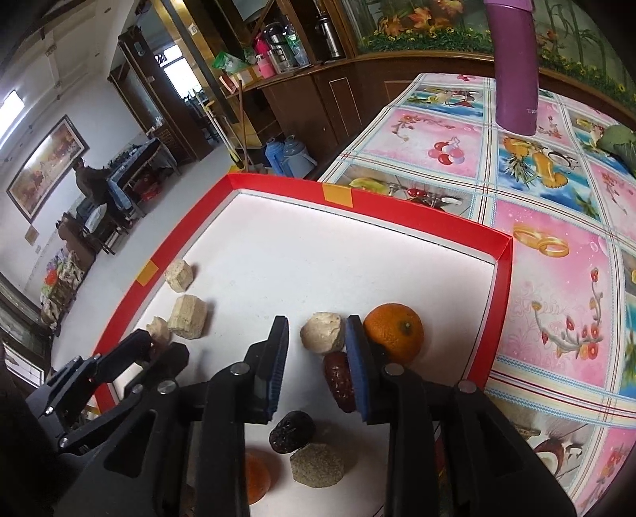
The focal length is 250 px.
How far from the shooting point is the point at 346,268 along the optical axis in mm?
162

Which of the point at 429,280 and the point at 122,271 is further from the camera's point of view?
the point at 122,271

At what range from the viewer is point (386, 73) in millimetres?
926

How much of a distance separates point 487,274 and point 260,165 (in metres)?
2.10

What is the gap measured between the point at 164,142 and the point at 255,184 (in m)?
4.12

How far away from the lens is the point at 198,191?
2372mm

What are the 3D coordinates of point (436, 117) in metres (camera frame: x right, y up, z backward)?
(0.165, 0.197, -0.260)

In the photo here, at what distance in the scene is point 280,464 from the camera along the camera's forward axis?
3.94 inches

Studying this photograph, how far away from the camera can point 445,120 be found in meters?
0.25

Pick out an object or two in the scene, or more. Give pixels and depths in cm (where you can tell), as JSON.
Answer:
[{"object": "round beige chunk", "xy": [318, 465], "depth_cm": 8.5}, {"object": "dark date", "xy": [292, 432], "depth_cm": 9.8}, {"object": "pink floral oilcloth", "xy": [557, 278]}]

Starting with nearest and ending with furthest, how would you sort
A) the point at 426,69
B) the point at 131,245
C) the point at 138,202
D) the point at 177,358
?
1. the point at 177,358
2. the point at 426,69
3. the point at 131,245
4. the point at 138,202

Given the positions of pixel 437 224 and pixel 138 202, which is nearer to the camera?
pixel 437 224

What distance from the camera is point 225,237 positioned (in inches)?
8.69

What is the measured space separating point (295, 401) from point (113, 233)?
12.802 ft

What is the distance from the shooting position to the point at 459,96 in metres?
0.29

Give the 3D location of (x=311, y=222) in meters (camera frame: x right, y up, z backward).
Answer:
(-0.003, 0.033, -0.196)

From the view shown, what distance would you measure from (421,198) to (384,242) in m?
0.07

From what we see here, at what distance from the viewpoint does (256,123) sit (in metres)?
1.72
